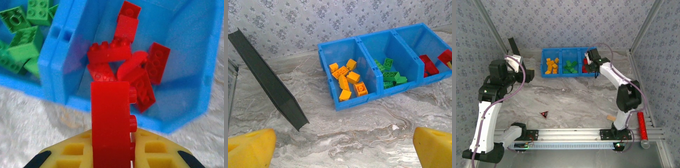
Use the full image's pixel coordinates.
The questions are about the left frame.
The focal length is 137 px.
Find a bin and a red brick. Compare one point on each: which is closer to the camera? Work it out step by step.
Bin: at (59, 62), depth ≈ 12.0 cm
Red brick: at (110, 119), depth ≈ 6.7 cm
Depths: 6.7 < 12.0
Closer: red brick
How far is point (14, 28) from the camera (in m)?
0.216
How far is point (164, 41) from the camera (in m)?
0.252
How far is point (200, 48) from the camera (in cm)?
15.1
